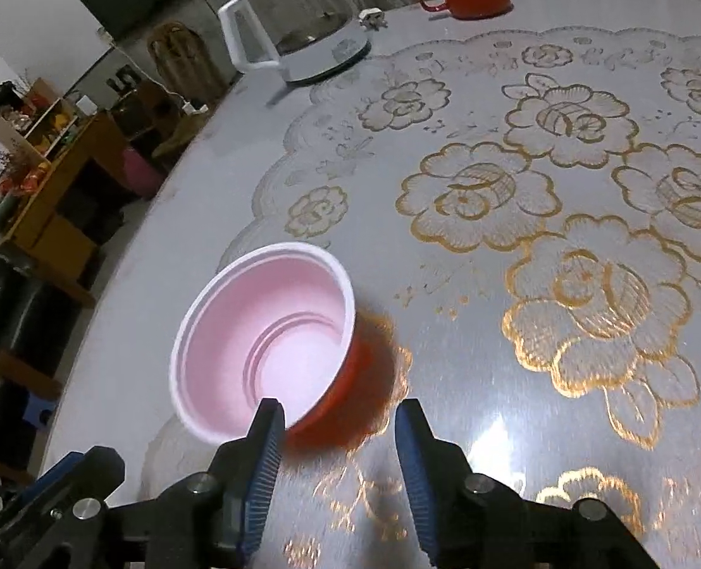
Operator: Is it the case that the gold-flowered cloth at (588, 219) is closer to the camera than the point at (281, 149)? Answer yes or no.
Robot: Yes.
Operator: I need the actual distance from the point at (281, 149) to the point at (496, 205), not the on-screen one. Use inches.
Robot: About 9.6 in.
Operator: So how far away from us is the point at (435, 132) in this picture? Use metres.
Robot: About 0.307 m.
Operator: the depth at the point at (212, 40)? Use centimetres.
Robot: About 176.5 cm.
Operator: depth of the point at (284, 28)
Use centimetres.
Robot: About 41.7 cm.
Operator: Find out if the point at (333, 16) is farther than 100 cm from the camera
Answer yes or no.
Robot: No.
